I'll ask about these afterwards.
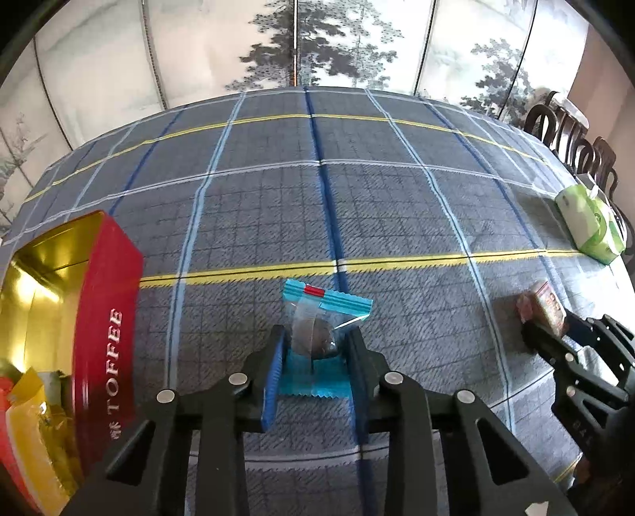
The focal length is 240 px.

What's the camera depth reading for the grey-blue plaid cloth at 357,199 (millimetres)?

181 millimetres.

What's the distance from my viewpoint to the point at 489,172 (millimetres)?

226 millimetres.

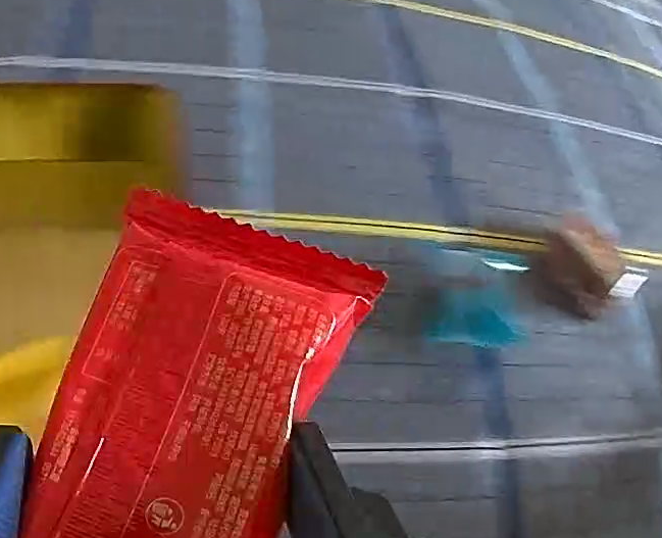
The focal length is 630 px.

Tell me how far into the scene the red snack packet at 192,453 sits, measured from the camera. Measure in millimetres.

107 millimetres.

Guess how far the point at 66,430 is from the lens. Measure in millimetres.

104 millimetres.

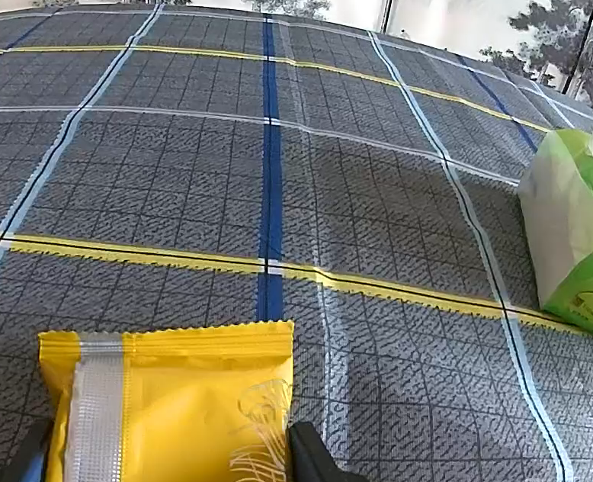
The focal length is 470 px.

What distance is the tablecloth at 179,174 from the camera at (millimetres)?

202 millimetres.

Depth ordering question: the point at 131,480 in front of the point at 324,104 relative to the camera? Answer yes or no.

Yes.

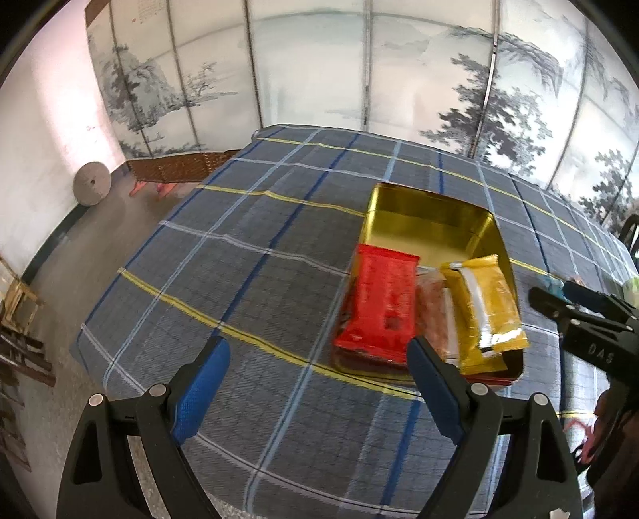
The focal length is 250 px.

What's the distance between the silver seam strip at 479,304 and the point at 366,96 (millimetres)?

1002 millimetres.

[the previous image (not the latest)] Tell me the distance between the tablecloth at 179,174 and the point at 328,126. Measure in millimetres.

99 millimetres.

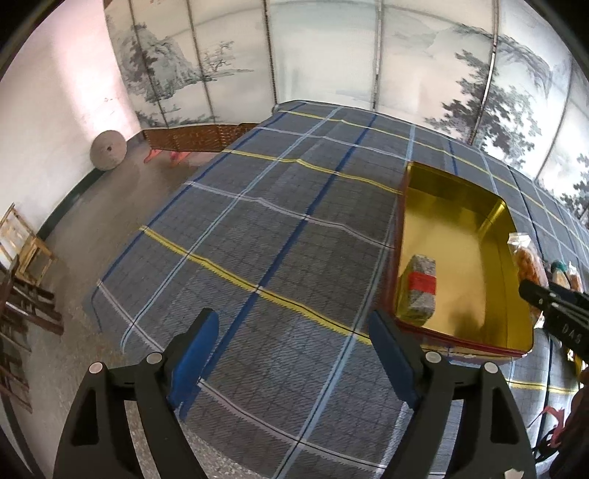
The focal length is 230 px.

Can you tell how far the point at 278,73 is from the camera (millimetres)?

853 millimetres.

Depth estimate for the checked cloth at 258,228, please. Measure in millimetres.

269 millimetres.

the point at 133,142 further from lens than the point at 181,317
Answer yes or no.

Yes.

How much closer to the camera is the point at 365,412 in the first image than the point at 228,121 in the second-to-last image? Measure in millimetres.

984 millimetres.

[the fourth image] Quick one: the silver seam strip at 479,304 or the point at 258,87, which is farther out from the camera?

The point at 258,87.

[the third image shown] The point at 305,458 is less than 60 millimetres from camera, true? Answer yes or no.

No.

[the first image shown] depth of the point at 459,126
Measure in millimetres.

291 millimetres.

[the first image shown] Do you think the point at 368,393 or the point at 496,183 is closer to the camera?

The point at 368,393.

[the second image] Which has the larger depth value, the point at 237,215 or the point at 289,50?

The point at 289,50.

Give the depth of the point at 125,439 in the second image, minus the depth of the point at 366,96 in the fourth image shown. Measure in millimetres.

-718 millimetres.

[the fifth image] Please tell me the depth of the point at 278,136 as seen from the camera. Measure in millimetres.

416 millimetres.

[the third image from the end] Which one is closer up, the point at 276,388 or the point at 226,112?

The point at 276,388.

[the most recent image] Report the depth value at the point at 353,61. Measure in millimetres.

705 millimetres.

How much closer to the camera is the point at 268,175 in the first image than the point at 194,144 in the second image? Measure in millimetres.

108 millimetres.

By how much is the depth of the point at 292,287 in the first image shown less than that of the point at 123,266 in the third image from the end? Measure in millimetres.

38 millimetres.

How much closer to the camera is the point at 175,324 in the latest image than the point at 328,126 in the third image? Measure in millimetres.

62 millimetres.

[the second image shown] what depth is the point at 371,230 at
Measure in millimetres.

296 millimetres.

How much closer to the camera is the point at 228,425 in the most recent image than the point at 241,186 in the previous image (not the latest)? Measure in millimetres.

255 millimetres.

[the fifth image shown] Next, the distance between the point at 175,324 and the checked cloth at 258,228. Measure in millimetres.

145 millimetres.

